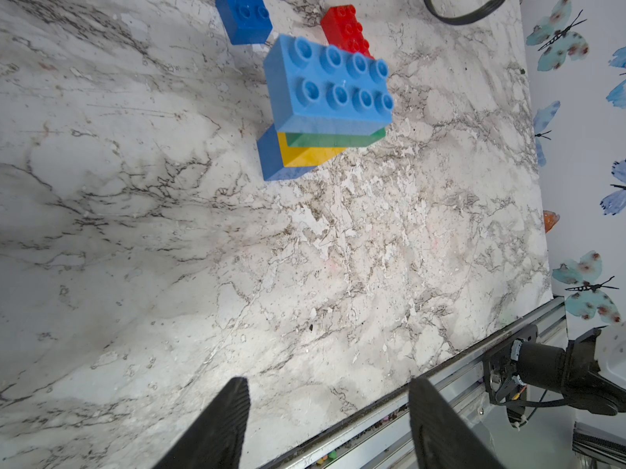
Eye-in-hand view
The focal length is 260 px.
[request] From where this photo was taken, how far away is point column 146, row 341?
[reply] Depth: 17.4 cm.
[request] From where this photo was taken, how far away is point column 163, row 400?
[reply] Depth: 17.6 cm.
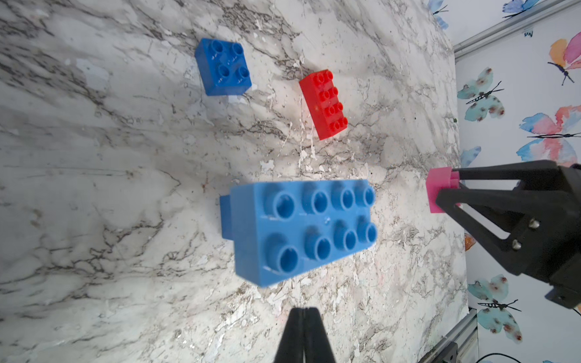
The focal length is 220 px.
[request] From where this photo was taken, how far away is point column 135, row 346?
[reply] Depth: 13.9 cm.
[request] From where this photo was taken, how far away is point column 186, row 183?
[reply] Depth: 16.8 cm.
